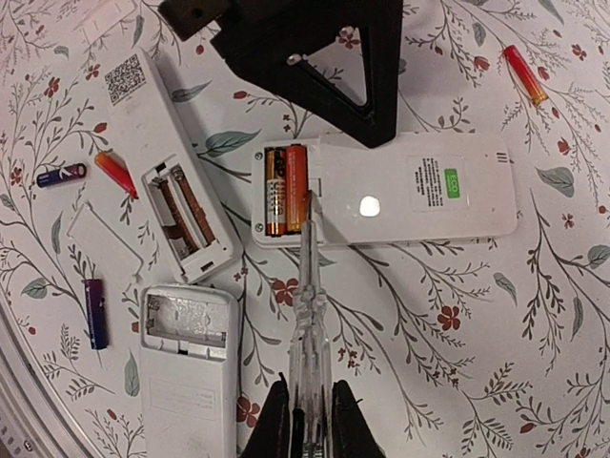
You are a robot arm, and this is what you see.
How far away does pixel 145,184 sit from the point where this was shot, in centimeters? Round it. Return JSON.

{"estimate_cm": 16}

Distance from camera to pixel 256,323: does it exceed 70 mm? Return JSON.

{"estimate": true}

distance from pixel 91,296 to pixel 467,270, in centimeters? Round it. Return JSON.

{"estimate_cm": 22}

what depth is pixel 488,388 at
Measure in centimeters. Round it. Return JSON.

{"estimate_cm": 15}

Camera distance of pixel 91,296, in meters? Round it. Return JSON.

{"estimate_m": 0.16}

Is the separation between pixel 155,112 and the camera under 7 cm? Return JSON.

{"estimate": false}

